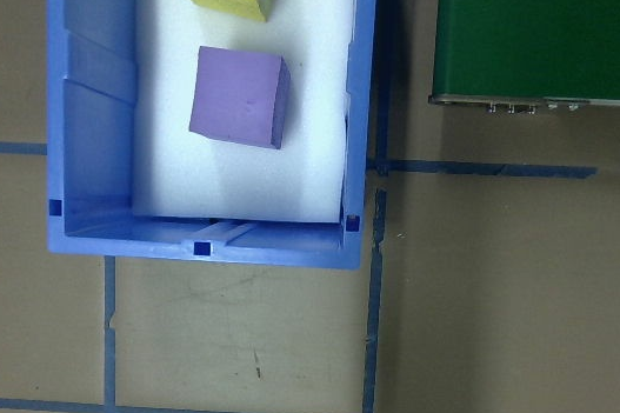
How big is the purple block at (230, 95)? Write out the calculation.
True size ≈ 6.5 cm
Edge pixels: (195, 91), (286, 103)
Size in the image = √((286 − 195)² + (103 − 91)²) = 92 px
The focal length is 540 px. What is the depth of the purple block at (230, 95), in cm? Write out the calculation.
Distance = focal length × true size / size in the image = 540 × 6.5 / 92 = 38.2 cm
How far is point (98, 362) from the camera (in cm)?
49.6
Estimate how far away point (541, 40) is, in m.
0.38
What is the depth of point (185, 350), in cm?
49.1
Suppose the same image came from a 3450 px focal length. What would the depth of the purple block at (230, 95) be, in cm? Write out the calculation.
Distance = focal length × true size / size in the image = 3450 × 6.5 / 92 = 243.8 cm
